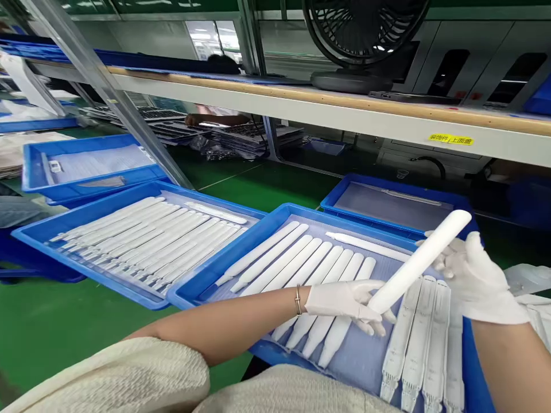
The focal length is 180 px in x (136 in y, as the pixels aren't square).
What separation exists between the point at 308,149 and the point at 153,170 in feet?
4.48

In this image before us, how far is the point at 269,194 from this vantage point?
4.059ft

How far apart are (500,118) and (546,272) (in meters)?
0.51

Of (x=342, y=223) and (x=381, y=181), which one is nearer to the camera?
(x=342, y=223)

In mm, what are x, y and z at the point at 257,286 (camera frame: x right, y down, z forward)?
(-35, 238, 435)

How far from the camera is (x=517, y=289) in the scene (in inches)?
11.14

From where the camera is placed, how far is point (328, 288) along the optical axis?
0.28m

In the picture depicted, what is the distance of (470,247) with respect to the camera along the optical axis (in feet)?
0.62

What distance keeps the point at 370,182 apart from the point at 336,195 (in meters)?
0.21

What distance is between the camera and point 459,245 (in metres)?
0.22

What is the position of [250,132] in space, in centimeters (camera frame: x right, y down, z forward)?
(-13.9, -61.1, 121.7)

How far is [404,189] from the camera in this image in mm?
708

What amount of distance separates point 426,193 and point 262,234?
28.93 inches

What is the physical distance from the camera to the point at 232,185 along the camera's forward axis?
125.4cm

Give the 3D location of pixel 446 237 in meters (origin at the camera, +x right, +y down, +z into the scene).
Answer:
(0.257, 0.064, 0.210)

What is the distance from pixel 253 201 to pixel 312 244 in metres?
0.83

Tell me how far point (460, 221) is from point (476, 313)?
0.549 feet

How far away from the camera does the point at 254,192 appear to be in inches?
49.02

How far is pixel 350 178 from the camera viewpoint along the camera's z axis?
0.81 m
